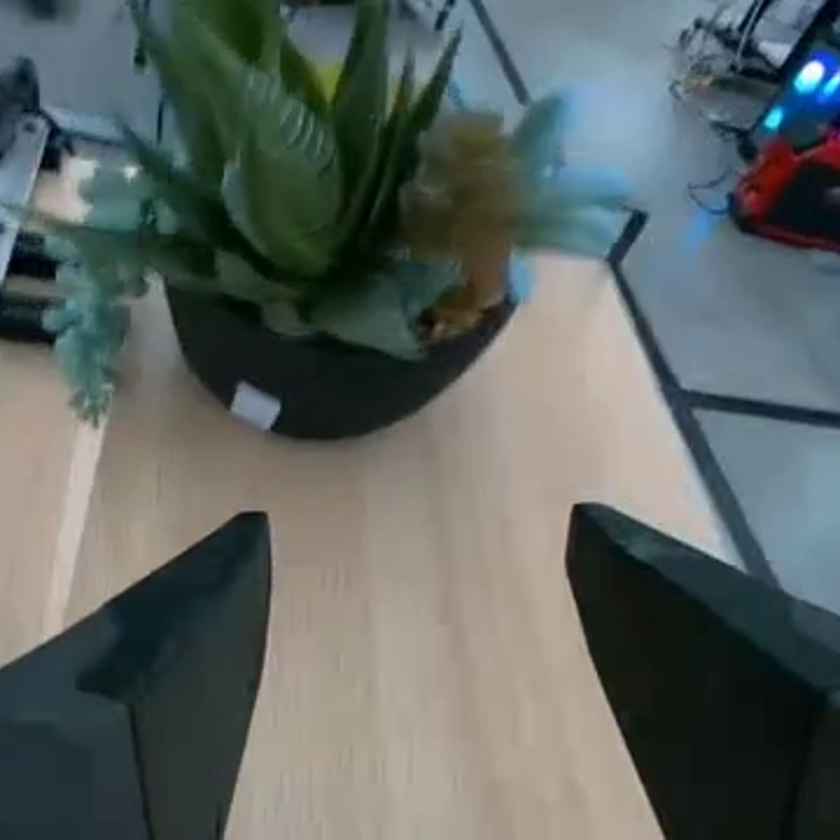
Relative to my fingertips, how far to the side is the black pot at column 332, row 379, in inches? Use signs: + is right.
-0.7
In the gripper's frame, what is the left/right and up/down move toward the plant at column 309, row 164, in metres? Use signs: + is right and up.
[-0.021, 0.049]
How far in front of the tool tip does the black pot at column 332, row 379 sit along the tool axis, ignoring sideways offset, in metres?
0.098
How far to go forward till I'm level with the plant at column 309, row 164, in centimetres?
8.8
